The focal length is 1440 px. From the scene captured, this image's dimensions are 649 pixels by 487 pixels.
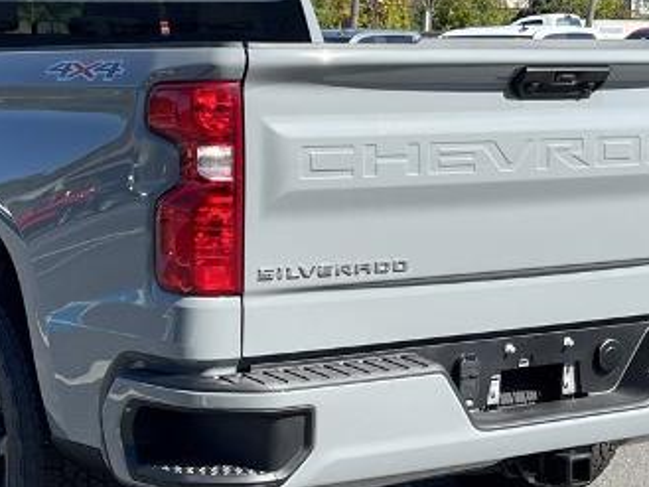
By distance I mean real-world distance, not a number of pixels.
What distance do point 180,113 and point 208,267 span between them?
348 millimetres

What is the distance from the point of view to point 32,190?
3.62m

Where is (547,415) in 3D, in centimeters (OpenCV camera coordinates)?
(56, 43, 367)

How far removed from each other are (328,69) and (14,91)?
97 cm

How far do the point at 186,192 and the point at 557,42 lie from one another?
3.87 feet

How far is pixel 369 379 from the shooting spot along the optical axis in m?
3.29

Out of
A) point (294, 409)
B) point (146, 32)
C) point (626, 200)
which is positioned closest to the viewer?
point (294, 409)

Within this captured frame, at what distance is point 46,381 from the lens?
3.63 m

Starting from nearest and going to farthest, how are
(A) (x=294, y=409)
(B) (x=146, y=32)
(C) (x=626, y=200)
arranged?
(A) (x=294, y=409) → (C) (x=626, y=200) → (B) (x=146, y=32)

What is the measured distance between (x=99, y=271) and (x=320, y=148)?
61 cm

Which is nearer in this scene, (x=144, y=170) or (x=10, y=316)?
(x=144, y=170)

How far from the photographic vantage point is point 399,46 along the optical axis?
136 inches

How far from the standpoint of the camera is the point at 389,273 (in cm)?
342

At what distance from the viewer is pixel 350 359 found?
3380mm

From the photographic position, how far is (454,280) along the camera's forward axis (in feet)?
11.6

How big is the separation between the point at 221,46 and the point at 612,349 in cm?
138

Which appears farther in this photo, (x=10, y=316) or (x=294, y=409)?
(x=10, y=316)

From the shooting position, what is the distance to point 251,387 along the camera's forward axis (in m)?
3.16

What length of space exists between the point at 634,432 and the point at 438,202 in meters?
0.85

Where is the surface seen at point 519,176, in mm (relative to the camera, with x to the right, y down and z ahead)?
(481, -166, 3600)

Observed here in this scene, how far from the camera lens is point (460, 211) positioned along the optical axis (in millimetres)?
3514

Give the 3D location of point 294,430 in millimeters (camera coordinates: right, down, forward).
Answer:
(-66, 417, 3219)

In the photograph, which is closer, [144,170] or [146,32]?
[144,170]
